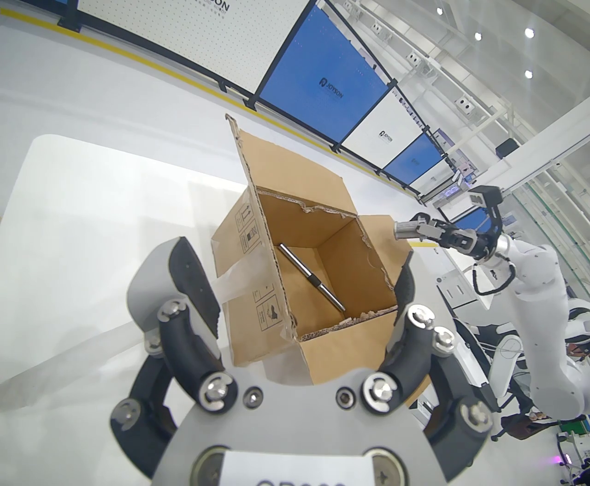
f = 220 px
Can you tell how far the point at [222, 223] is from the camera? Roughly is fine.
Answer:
approximately 0.4 m
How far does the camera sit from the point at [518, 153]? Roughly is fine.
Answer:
approximately 4.3 m
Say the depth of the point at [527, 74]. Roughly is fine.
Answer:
approximately 3.9 m
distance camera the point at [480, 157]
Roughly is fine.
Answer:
approximately 4.9 m
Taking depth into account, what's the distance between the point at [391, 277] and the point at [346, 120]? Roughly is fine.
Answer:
approximately 2.9 m
